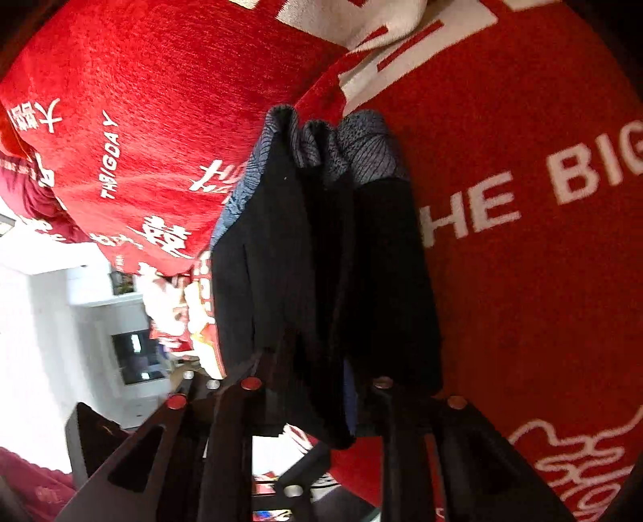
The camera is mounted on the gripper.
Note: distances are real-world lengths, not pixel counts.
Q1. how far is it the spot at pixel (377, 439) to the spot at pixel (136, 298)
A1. 4.190m

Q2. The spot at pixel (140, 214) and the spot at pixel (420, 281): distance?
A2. 0.621m

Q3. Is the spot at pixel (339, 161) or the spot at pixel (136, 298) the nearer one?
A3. the spot at pixel (339, 161)

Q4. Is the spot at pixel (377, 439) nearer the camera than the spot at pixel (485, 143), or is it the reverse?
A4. the spot at pixel (485, 143)

